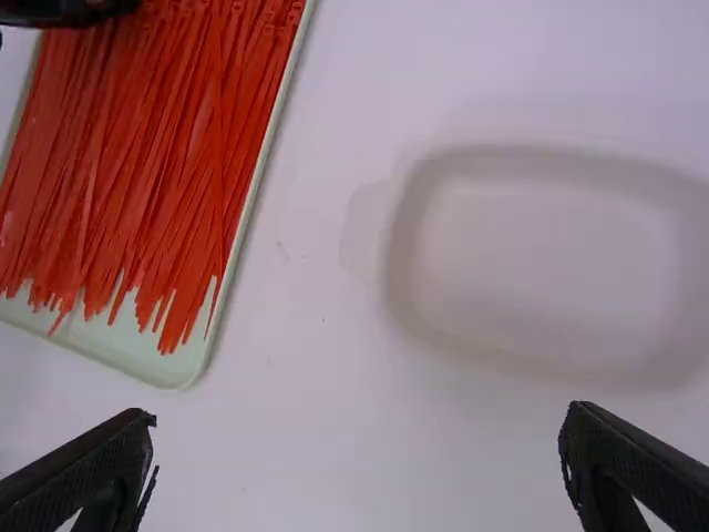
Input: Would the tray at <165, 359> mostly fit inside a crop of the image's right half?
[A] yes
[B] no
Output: B
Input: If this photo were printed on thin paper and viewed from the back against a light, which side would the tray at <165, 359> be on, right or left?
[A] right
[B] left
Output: A
